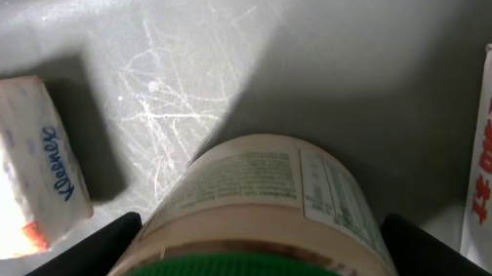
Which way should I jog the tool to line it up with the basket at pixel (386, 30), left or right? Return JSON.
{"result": "right"}
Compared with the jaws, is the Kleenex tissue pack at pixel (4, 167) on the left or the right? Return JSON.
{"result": "left"}
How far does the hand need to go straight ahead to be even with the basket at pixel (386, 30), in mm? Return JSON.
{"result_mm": 29}
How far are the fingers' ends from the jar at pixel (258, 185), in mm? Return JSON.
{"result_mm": 30}
